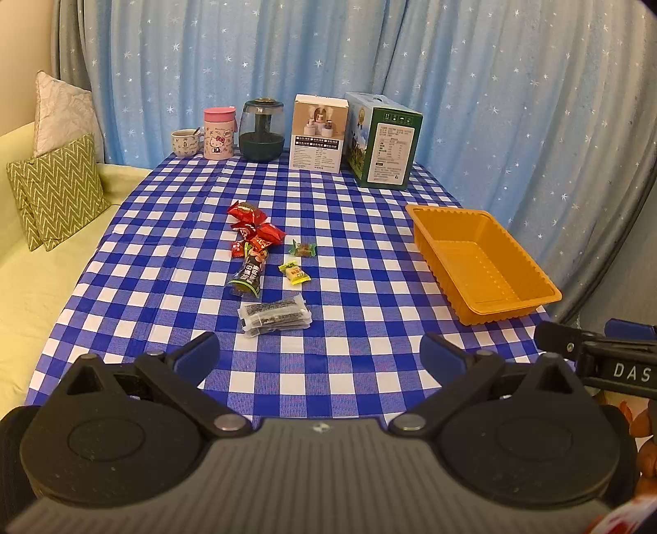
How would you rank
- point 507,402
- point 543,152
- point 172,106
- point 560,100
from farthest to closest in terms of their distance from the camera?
point 172,106 → point 543,152 → point 560,100 → point 507,402

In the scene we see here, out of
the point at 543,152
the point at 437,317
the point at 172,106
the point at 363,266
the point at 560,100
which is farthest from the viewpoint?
the point at 172,106

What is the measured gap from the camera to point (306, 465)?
0.157 ft

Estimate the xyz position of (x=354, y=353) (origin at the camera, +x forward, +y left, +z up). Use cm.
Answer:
(36.1, -4.3, -11.5)

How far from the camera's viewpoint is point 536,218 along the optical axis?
98.0 cm

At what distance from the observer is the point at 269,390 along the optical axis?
30.8 cm

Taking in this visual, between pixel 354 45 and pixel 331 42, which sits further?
pixel 331 42

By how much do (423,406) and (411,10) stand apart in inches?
41.04

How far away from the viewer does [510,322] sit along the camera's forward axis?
42.4cm

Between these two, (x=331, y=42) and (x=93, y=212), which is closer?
(x=331, y=42)

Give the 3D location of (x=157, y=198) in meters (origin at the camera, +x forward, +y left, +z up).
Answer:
(0.577, 0.346, 0.130)

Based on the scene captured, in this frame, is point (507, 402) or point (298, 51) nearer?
point (507, 402)

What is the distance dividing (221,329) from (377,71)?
2.901 feet

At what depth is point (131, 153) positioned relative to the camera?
3.795 ft

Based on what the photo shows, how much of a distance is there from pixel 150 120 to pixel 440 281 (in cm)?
126.9

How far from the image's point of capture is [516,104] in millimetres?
785

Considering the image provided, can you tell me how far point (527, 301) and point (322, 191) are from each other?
1.572 ft

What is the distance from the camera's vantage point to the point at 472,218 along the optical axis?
1.885 feet

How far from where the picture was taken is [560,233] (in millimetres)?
950

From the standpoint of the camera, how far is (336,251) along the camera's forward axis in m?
0.52

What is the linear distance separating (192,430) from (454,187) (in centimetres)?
115.4

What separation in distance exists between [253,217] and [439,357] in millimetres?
468

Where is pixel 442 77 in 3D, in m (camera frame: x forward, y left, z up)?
(0.817, -0.399, 0.598)
